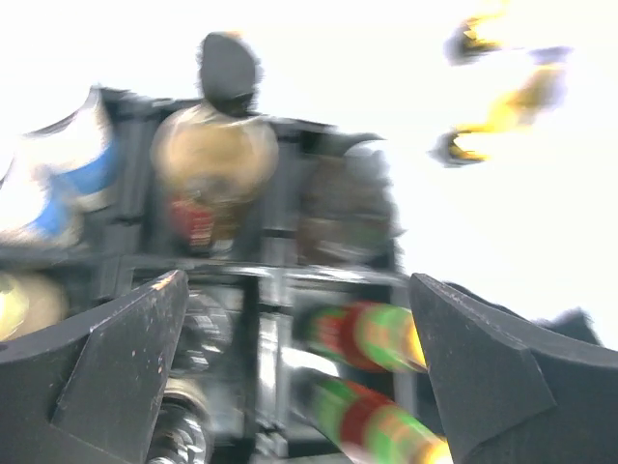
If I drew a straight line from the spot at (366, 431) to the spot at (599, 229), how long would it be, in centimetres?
51.6 centimetres

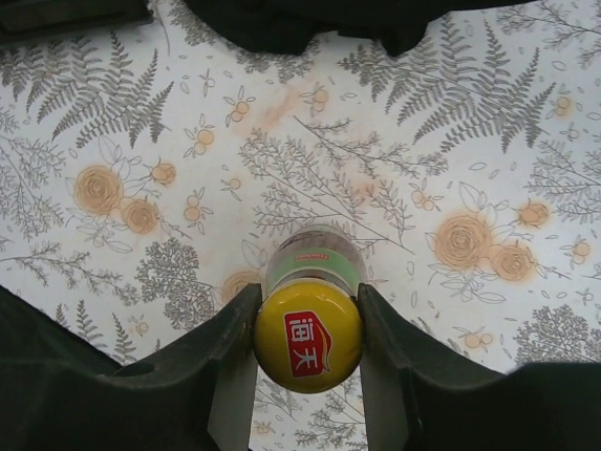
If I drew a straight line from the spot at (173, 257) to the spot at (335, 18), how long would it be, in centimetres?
21.1 centimetres

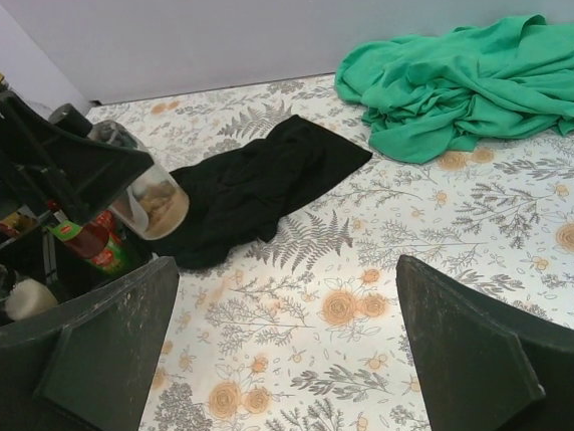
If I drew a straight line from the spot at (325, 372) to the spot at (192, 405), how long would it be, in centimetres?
16.6 centimetres

